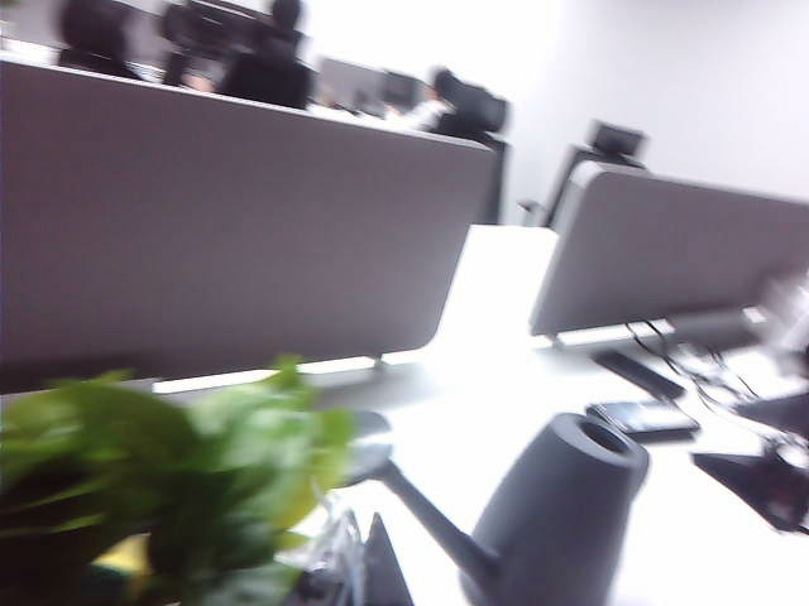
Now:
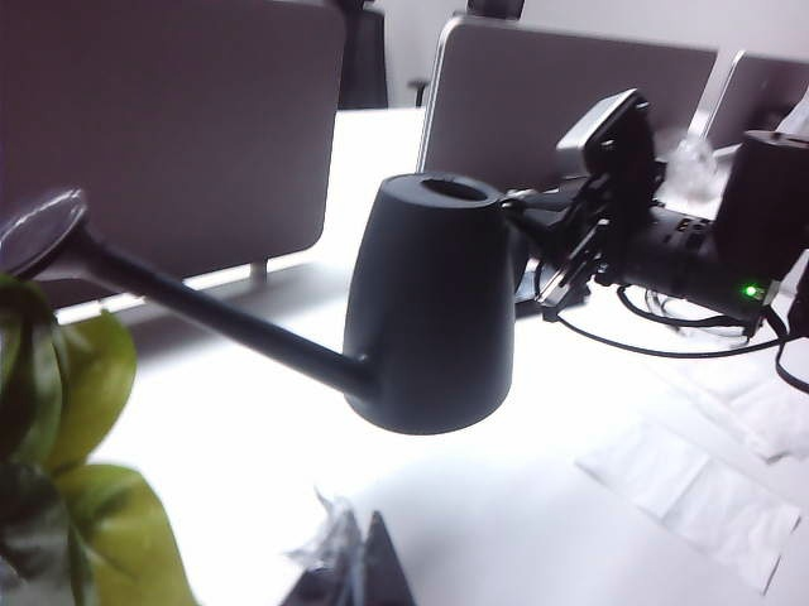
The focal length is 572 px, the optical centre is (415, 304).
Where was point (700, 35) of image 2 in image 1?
out of view
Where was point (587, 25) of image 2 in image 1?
[705, 173]
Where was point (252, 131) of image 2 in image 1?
[396, 241]
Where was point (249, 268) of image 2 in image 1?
[366, 359]
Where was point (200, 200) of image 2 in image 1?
[341, 293]
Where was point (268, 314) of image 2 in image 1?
[378, 406]
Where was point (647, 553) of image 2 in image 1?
out of view
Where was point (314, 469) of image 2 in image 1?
[408, 568]
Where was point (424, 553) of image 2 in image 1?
out of view
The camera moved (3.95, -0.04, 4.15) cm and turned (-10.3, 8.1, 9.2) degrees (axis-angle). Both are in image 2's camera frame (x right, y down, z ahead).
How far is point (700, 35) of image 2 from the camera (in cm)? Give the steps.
In image 1: out of view, so can't triangulate
Depth by eye ≈ 245.6 cm
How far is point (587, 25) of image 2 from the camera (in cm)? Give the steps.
In image 1: (705, 173)
Lens distortion: small
Corrected for the turn = (705, 173) rotated by (10.3, -8.1, -9.2) degrees = (592, 31)
Parallax in y = 31 - 25 = 6 px, too small to triangulate
Depth by eye ≈ 281.9 cm
